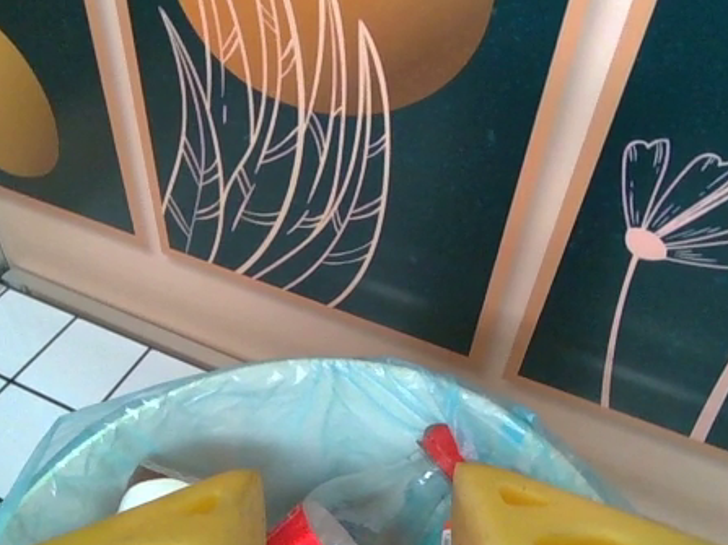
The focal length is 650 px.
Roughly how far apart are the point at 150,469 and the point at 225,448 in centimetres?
4.6

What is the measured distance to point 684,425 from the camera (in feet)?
1.67

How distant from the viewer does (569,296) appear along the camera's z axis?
1.558 ft

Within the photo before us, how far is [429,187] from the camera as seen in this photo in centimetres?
46.4

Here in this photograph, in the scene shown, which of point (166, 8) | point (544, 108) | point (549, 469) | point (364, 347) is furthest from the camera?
point (364, 347)

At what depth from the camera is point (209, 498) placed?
0.08 meters

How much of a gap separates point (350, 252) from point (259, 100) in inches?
5.66

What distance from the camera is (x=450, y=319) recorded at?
538mm

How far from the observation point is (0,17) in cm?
52.5

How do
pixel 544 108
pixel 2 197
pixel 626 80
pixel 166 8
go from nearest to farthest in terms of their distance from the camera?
pixel 626 80
pixel 544 108
pixel 166 8
pixel 2 197

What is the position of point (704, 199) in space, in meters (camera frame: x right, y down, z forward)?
(0.204, -0.044, 0.390)

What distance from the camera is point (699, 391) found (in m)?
0.48

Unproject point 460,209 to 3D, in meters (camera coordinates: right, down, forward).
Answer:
(0.069, -0.046, 0.466)

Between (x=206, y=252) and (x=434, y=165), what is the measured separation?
0.26 m

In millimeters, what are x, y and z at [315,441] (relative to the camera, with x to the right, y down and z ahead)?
(-26, 89, 338)

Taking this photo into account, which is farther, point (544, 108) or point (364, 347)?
point (364, 347)

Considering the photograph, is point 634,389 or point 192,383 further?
point 634,389

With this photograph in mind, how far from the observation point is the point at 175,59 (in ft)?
1.58

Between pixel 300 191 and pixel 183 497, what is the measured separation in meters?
0.45

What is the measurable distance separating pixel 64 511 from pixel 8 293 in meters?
0.56

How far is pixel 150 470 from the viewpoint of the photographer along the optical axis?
280 millimetres

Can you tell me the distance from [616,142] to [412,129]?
130 mm
